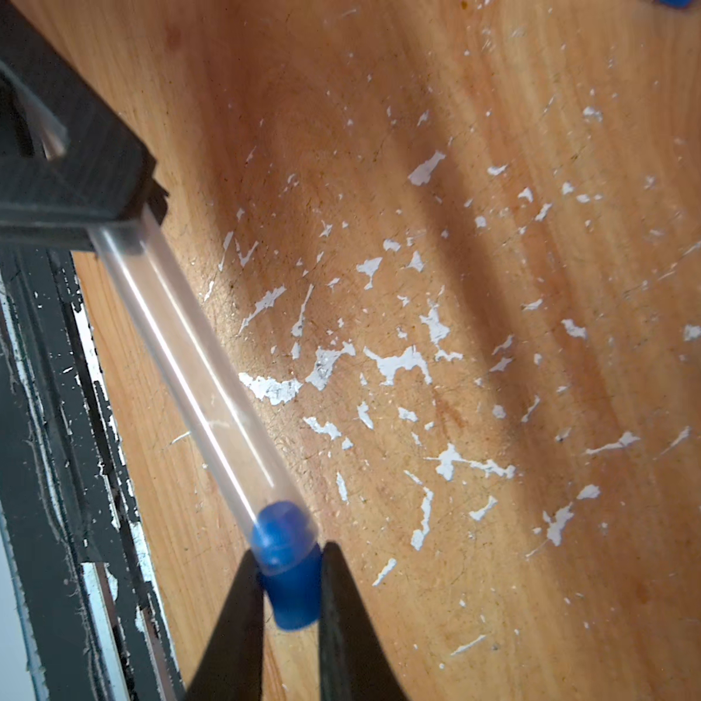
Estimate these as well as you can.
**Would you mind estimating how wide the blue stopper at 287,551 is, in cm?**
Somewhere near 1.3 cm.

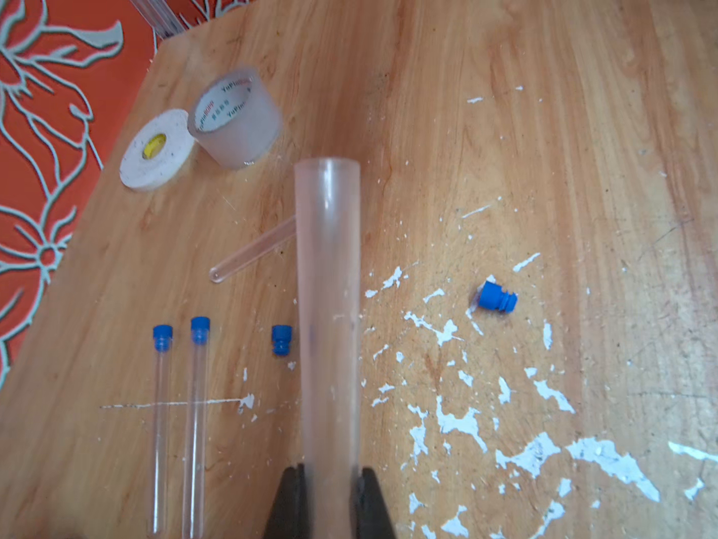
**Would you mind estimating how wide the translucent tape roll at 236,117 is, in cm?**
Somewhere near 8.6 cm.

